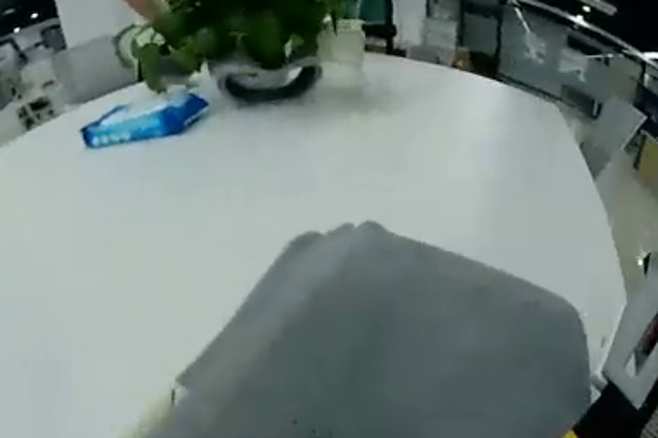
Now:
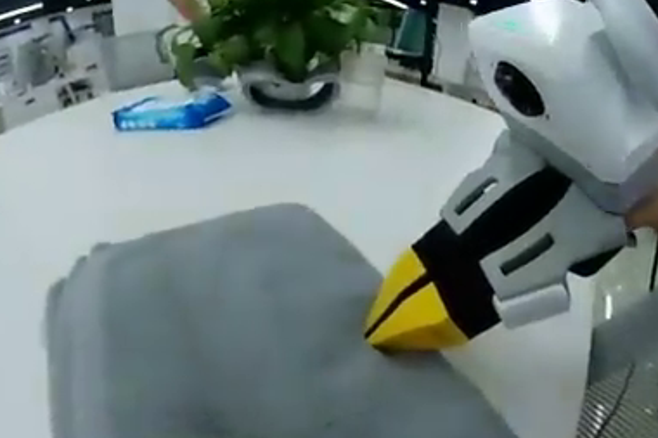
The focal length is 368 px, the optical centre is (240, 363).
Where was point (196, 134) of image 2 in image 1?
[176, 140]
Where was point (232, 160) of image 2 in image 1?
[226, 166]
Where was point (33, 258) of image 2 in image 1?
[24, 320]
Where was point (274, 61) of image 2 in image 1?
[247, 50]
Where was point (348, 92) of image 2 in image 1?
[330, 73]
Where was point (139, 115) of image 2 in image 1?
[111, 128]
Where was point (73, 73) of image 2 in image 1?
[31, 93]
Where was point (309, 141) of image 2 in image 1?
[301, 132]
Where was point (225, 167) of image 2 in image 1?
[220, 175]
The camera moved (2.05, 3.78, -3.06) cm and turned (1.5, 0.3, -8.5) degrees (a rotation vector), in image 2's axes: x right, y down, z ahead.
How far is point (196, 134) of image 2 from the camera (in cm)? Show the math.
In image 1: (176, 140)
Lens distortion: too large to triangulate
Depth ≈ 43.2 cm
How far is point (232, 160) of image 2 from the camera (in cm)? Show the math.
In image 1: (226, 166)
Lens distortion: too large to triangulate
Depth ≈ 35.4 cm
